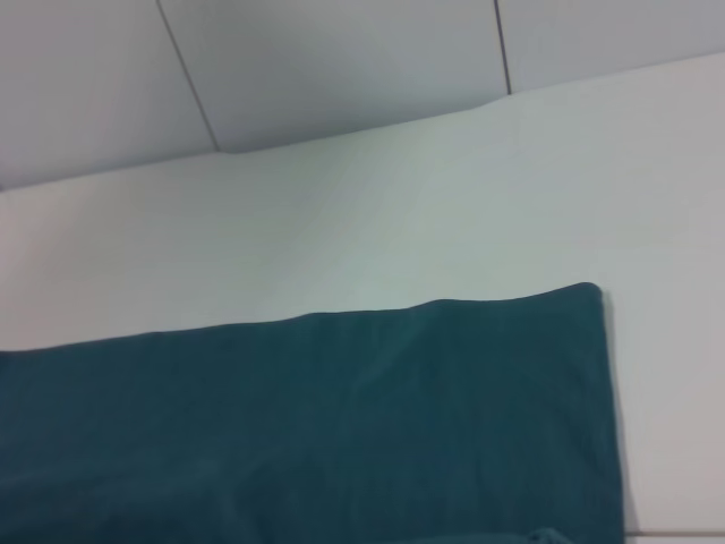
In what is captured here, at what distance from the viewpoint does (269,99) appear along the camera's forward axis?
847 millimetres

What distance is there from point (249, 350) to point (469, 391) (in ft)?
0.59

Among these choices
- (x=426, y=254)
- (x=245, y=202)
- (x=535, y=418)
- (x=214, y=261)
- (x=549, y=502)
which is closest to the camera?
(x=549, y=502)

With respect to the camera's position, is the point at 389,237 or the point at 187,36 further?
the point at 187,36

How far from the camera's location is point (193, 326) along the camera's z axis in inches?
22.32

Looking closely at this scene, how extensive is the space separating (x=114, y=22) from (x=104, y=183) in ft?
0.74

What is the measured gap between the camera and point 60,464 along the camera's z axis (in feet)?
1.52

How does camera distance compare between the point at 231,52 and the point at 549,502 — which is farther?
the point at 231,52

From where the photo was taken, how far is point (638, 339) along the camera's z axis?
0.41m

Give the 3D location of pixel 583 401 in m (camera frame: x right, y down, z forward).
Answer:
(0.118, 0.070, 0.380)

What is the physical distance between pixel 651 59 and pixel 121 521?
66.0 cm

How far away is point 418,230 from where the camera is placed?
1.963 feet

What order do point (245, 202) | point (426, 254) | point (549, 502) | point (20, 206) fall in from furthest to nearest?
point (20, 206) → point (245, 202) → point (426, 254) → point (549, 502)

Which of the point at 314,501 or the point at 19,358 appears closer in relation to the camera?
the point at 314,501

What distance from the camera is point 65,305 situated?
0.67 meters

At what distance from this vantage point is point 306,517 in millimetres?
366

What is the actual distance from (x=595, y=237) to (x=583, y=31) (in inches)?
12.23

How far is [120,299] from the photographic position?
64.7cm

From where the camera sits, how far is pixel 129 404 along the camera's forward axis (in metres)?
0.50

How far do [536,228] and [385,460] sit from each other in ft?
0.81

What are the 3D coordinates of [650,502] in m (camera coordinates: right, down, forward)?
(0.130, 0.105, 0.320)

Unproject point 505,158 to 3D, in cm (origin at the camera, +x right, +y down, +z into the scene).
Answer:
(13.3, -11.4, 67.0)

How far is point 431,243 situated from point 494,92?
0.29m
